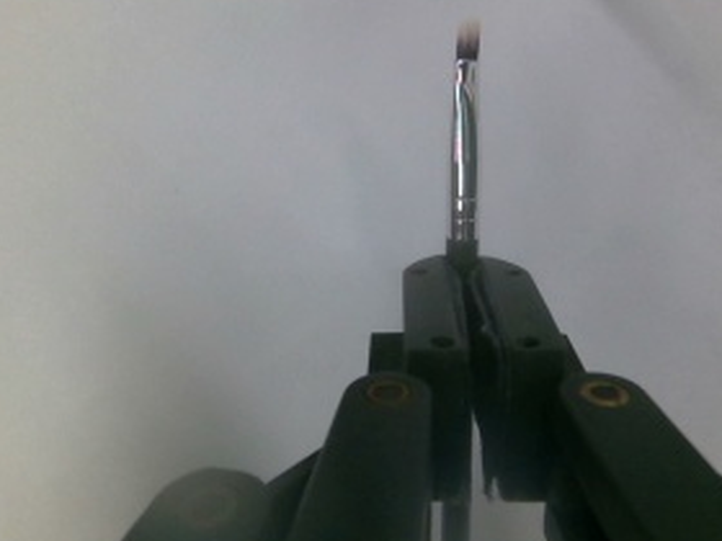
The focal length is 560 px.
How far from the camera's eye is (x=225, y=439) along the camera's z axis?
0.514 ft

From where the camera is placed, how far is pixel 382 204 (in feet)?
0.520

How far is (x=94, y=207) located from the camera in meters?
0.169

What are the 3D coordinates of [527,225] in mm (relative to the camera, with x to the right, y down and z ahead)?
(47, -13, 153)

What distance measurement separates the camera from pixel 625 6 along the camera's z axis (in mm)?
156

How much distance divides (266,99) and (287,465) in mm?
104

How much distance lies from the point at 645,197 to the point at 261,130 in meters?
0.111

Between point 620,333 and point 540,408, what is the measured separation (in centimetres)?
8.8

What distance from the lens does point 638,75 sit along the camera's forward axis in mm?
154

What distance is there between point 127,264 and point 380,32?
0.326ft

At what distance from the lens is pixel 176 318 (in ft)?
0.533

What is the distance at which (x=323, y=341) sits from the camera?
156 mm

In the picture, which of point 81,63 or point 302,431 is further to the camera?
point 81,63

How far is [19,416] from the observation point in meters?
0.165

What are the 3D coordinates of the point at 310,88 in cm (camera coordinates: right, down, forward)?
(-1.4, -5.3, 16.5)

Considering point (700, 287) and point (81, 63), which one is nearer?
point (700, 287)

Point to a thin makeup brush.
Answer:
(462, 142)
